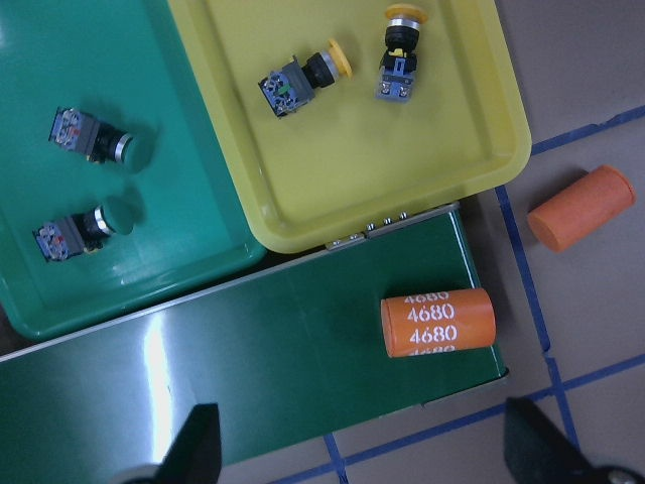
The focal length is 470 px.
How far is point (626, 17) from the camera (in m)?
0.43
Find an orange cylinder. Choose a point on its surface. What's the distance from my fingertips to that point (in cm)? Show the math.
Where the fingertips would meet: pixel (359, 411), depth: about 16.0 cm
Orange cylinder: pixel (426, 323), depth: about 35.9 cm
Ahead = object depth - fingertip depth = 35.9 - 16.0 = 19.9 cm
Right of the fingertips: about 6.6 cm
Down from the fingertips: about 0.4 cm
Straight-line distance = sqrt(ahead^2 + right^2 + down^2) = sqrt(19.9^2 + 6.6^2 + 0.4^2) = 21.0 cm
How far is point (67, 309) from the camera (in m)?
0.45
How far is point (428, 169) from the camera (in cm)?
44.5
